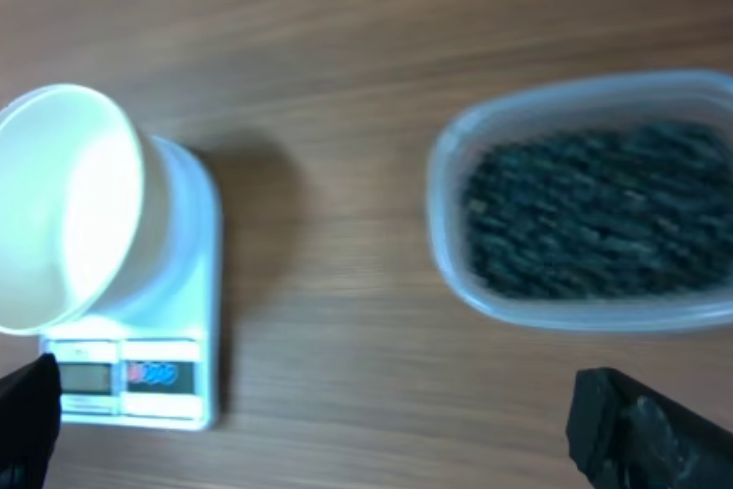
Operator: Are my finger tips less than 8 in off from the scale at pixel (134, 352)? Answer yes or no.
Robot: No
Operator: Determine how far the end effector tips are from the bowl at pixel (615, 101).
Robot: Roughly 24.5 cm
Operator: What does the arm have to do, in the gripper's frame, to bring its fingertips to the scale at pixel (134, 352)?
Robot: Left: 14.1 cm; down: 20.0 cm; forward: 24.0 cm
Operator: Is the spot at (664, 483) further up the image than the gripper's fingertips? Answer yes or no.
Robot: No
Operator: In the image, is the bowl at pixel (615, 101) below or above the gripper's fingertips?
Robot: Above
